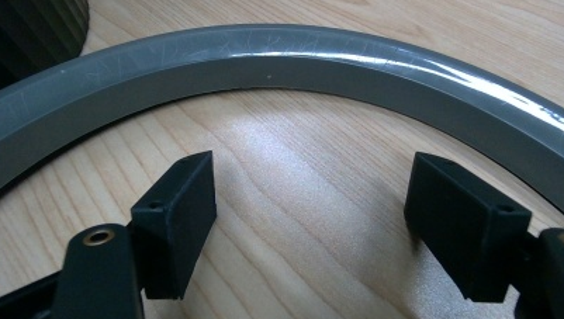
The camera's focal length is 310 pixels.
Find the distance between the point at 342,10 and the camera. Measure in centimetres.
16.0
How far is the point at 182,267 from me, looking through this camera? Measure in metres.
0.069
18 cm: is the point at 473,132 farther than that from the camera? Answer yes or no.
no
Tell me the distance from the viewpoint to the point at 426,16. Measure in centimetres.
15.7
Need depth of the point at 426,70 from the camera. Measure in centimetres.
11.3
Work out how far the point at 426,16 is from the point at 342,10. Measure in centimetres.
4.3
